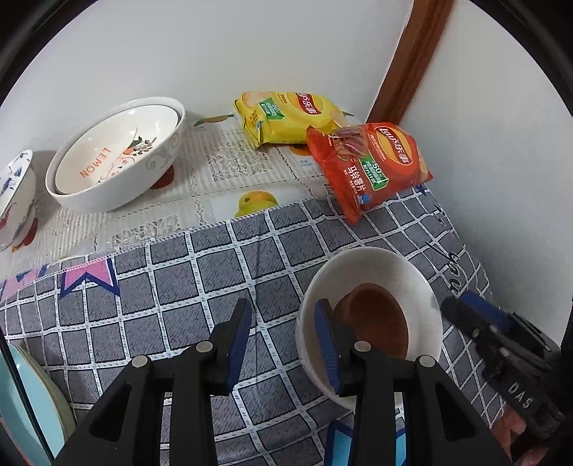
The additional distance from the camera to the point at (433, 197), beyond the point at (135, 99), is 8.2 cm.
The 3D distance between the point at (242, 426) and the point at (433, 197) comes to 39.9 cm.
The distance between the lens and the point at (122, 366) is 13.1 cm.
The photo places the point at (242, 426) at a depth of 12.8 cm.
